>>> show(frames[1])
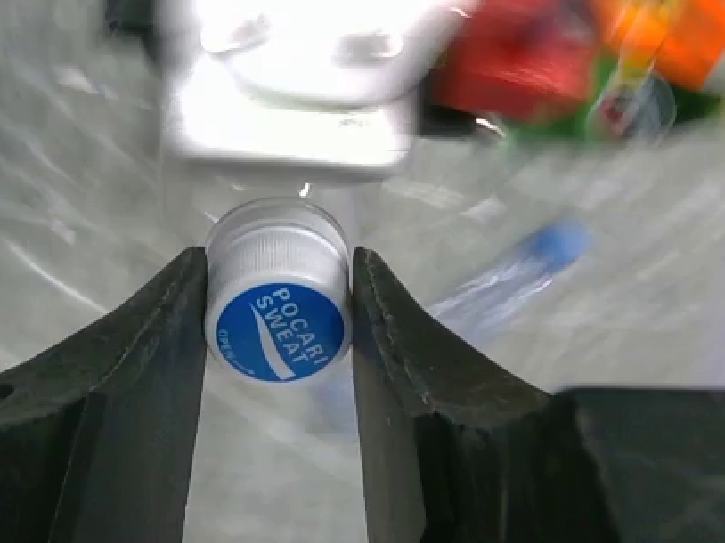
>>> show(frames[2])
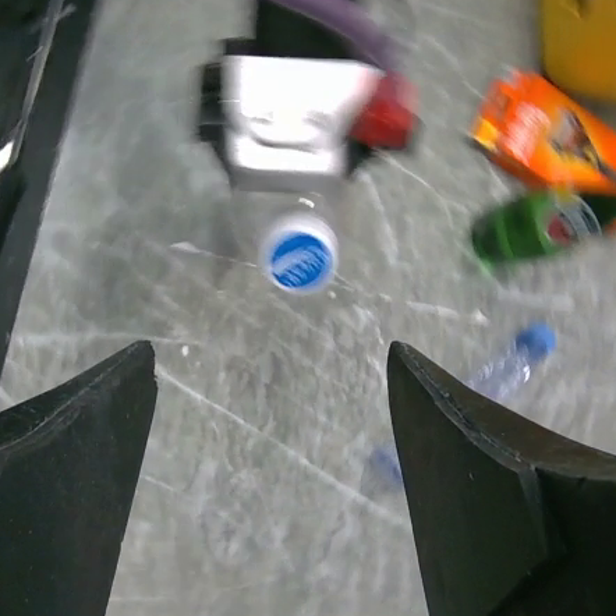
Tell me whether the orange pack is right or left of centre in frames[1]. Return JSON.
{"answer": "right"}
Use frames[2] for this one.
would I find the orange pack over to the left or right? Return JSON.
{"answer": "right"}
